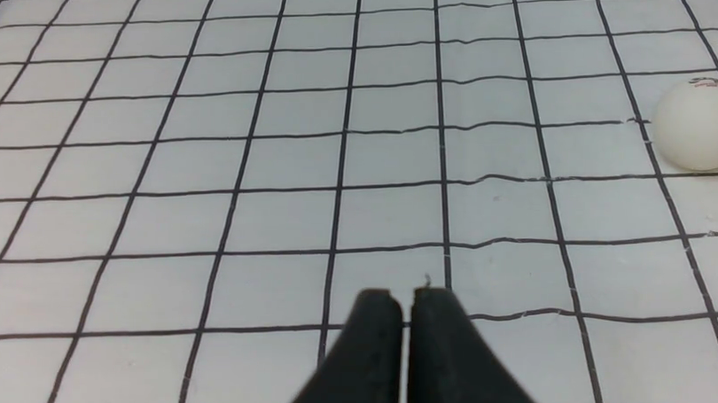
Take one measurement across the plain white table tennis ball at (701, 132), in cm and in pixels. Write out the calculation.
Actual size ≈ 3.9 cm
Opposite edges: (701, 78), (701, 170)
Size in the image = 170 - 78 = 92 px
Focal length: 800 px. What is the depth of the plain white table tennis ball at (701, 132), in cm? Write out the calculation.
Distance = focal length × actual size / size in the image = 800 × 3.9 / 92 = 33.9 cm
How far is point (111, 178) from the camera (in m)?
0.38
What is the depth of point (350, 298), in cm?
30.9
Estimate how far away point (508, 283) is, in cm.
30.9
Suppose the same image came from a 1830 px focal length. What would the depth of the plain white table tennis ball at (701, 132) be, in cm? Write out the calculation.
Distance = focal length × actual size / size in the image = 1830 × 3.9 / 92 = 77.6 cm
